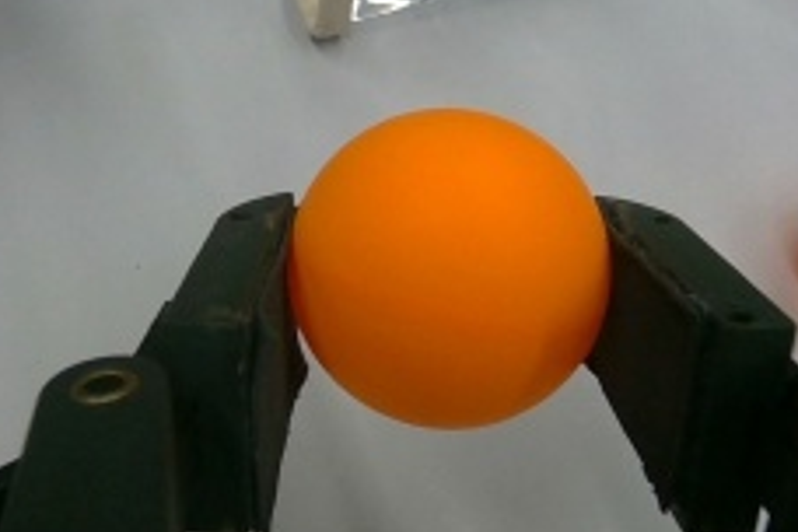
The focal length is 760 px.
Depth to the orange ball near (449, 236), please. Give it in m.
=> 0.072 m
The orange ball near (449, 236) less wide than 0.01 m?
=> no
